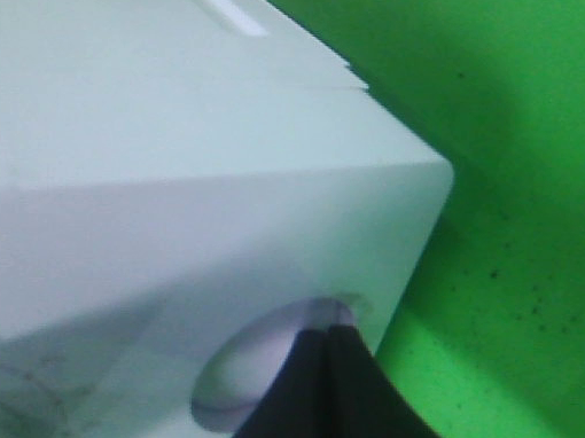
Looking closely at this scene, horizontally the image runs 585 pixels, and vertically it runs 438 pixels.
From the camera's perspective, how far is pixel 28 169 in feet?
0.221

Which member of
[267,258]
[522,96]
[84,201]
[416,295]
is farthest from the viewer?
[416,295]

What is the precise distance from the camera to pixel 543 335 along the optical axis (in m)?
0.113

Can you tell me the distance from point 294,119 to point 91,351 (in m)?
0.048

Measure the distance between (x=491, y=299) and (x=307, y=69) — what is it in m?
0.063

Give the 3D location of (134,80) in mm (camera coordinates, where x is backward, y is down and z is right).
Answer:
(-92, -22, -25)

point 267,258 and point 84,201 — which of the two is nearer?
point 84,201

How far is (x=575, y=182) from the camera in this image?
104mm

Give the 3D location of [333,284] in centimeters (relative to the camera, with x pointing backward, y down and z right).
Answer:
(-10.5, 1.2, 0.7)

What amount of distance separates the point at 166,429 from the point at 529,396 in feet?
0.237

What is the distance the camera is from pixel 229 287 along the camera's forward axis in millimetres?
91

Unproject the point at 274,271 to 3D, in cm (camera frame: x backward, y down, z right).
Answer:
(-9.4, 0.9, -0.3)

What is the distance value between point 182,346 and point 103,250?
0.087 ft

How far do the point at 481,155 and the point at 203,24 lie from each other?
0.213ft

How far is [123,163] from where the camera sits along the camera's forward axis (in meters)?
0.073

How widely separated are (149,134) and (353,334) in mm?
57

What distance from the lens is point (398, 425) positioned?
80 mm

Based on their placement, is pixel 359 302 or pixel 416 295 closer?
pixel 359 302

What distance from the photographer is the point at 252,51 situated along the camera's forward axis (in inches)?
4.64

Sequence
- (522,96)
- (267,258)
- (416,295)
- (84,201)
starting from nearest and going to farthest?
(84,201) < (267,258) < (522,96) < (416,295)

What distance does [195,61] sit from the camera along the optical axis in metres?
0.105

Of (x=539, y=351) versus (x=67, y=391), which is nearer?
(x=67, y=391)

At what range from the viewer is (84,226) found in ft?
0.230
